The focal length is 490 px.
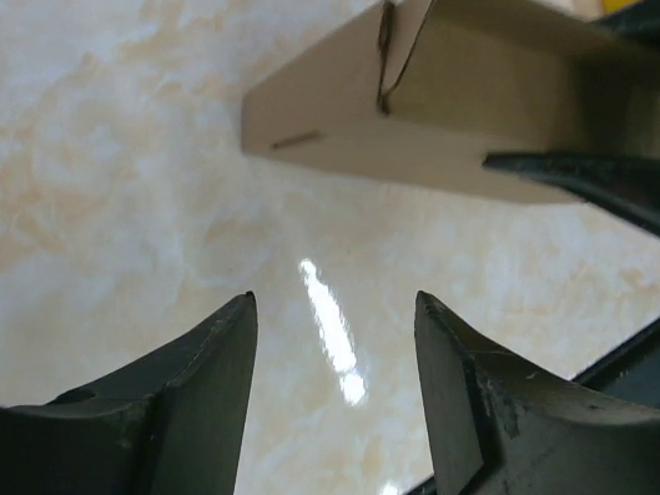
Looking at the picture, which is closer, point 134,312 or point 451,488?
point 451,488

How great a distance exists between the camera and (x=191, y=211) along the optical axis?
23.3 cm

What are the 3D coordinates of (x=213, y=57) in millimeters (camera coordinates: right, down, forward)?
(-57, -93, 239)

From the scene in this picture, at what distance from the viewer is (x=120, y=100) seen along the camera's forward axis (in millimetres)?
220

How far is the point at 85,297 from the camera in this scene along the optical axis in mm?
213

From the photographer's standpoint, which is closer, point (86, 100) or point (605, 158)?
point (605, 158)

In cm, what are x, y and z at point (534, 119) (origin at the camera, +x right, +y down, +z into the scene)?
(6.2, -3.9, 14.7)

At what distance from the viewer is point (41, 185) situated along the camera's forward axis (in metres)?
0.206

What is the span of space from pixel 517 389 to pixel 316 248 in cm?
19.0

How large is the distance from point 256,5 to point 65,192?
0.132 metres

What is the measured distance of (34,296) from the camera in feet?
0.672

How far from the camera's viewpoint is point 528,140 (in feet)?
0.486

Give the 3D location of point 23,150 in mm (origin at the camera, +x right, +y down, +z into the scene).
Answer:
(-130, -41, 204)

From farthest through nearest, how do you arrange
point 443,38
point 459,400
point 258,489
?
point 258,489, point 443,38, point 459,400

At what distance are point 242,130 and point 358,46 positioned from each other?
0.392ft

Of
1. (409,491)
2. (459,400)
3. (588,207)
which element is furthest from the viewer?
(588,207)

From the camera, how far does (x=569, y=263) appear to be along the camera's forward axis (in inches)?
13.57

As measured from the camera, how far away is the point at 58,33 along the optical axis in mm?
210

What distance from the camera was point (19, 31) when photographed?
0.203 meters

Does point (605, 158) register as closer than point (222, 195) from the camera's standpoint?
Yes

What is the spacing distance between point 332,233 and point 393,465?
13.9 cm

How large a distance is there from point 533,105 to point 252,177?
0.468 feet

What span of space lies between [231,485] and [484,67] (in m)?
0.127
